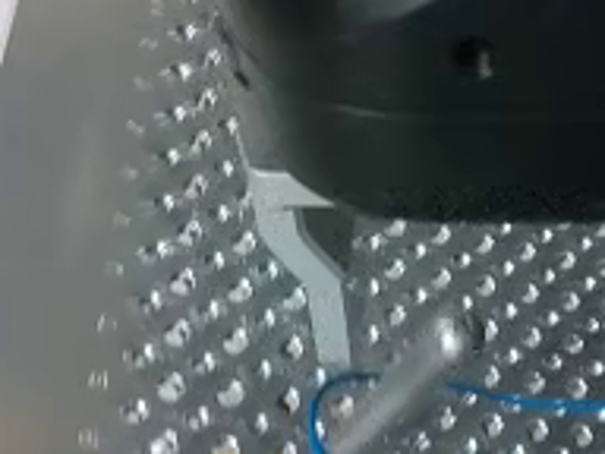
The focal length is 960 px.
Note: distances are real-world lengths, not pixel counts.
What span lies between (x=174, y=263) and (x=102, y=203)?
0.03 meters

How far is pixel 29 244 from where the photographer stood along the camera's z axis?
34.7 centimetres

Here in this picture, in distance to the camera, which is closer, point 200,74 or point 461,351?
point 461,351

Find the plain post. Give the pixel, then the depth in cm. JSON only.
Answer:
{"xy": [389, 398], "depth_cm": 21.9}

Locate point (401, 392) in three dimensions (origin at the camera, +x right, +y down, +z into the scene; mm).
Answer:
(22, 37, 214)

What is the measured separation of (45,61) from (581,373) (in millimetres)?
241

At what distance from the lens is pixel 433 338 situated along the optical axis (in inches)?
7.85

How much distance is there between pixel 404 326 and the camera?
14.54 inches

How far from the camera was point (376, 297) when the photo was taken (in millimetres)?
373

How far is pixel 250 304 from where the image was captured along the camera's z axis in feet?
1.17

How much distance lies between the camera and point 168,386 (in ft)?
1.11

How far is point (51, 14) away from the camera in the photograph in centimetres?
39.5

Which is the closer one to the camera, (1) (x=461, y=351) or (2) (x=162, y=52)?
(1) (x=461, y=351)

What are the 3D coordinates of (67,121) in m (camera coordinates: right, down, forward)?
(-0.084, -0.038, 0.374)

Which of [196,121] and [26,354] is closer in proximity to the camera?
[26,354]

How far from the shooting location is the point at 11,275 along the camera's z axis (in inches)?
13.39

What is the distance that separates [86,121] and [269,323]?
101mm

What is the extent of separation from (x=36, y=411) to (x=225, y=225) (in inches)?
3.76
